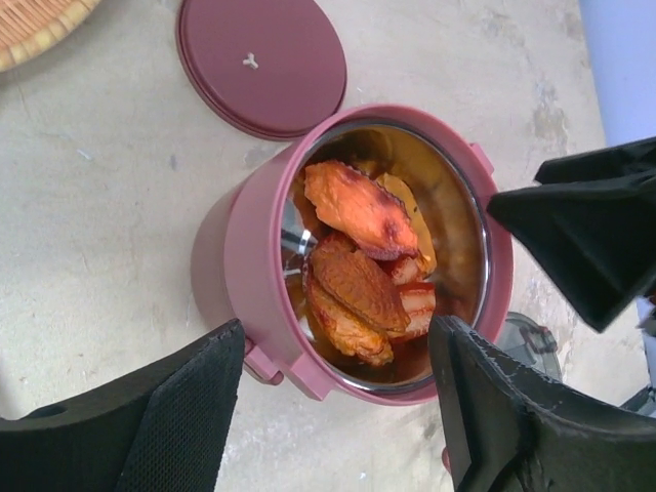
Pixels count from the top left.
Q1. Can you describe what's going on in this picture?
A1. A round pink container with a shiny metal inside sits open on a pale, worn surface, holding browned pieces that look like cooked meat. A dark-red round lid lies beside it, and part of a woven item shows in the top left corner. Black gripper fingers reach in from the edges of the view.

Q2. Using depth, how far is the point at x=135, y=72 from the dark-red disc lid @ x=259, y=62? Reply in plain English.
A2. The point at x=135, y=72 and the dark-red disc lid @ x=259, y=62 are 0.09m apart.

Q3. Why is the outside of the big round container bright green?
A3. It's pink, not green.

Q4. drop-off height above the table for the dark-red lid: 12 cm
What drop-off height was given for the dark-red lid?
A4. The drop-off height given is 12 cm.

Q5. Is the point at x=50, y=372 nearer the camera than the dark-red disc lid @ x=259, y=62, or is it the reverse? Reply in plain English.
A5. Out of the point at x=50, y=372 and the dark-red disc lid @ x=259, y=62, closest to the camera is the point at x=50, y=372.

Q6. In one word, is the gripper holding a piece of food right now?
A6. No

